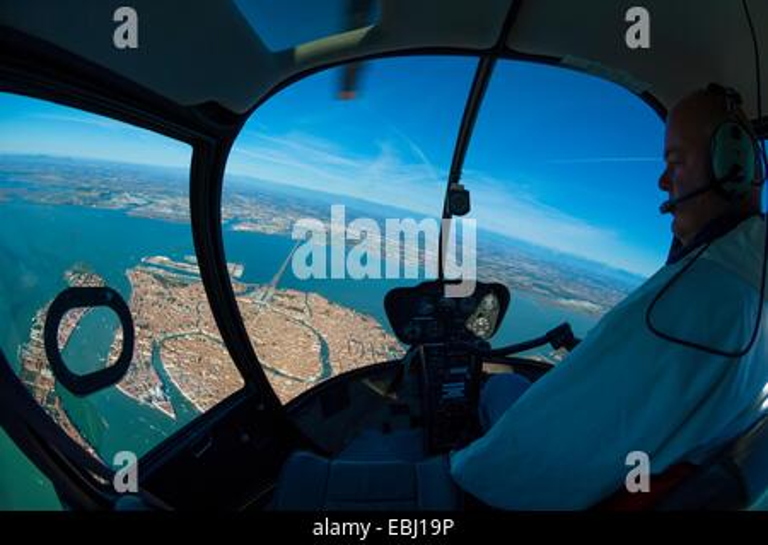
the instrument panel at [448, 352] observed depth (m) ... 1.59
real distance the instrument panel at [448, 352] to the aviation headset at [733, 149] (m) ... 1.02
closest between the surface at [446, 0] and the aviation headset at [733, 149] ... aviation headset at [733, 149]
